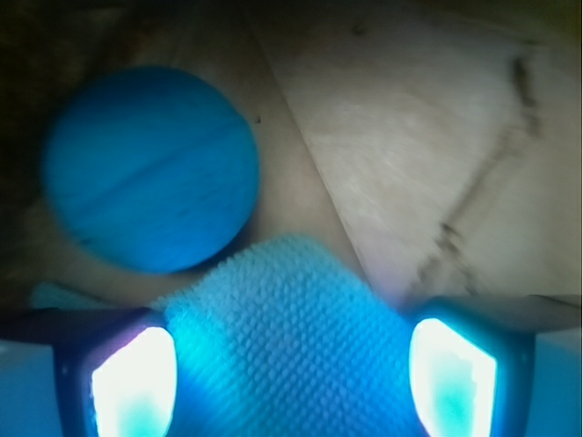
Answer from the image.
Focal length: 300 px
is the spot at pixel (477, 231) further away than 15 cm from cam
no
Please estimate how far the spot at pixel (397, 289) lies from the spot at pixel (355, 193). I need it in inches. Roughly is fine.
around 1 in
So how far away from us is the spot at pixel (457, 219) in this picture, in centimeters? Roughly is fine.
around 7 cm
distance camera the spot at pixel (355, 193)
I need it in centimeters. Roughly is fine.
around 8 cm
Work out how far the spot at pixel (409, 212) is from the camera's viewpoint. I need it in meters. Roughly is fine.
around 0.07 m
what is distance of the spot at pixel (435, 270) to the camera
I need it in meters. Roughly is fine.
around 0.07 m
